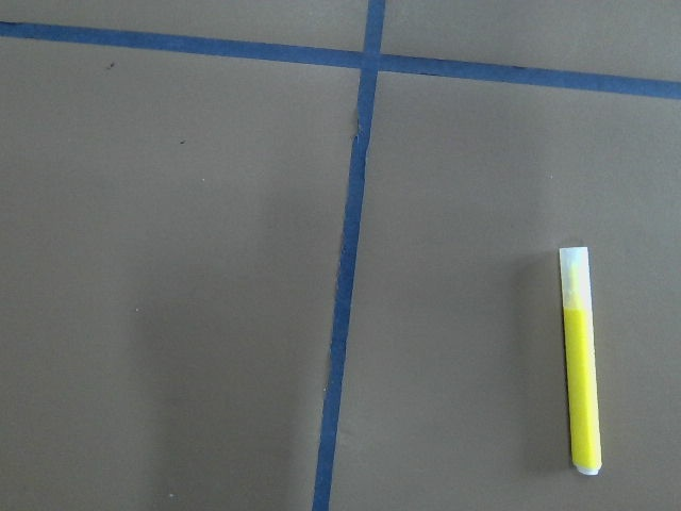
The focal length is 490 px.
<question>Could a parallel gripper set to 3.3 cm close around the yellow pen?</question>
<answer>Yes.</answer>
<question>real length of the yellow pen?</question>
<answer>13.5 cm.</answer>
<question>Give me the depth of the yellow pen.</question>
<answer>29.1 cm.</answer>
